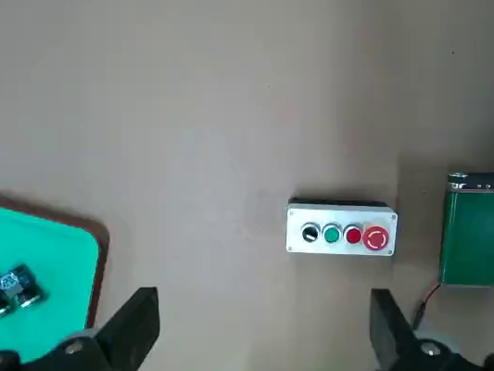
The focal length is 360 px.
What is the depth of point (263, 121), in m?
0.596
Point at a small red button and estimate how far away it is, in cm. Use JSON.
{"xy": [375, 237], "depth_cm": 54.4}
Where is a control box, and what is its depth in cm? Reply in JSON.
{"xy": [357, 228], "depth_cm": 55.2}
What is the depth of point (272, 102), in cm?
59.0
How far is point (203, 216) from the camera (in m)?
0.628
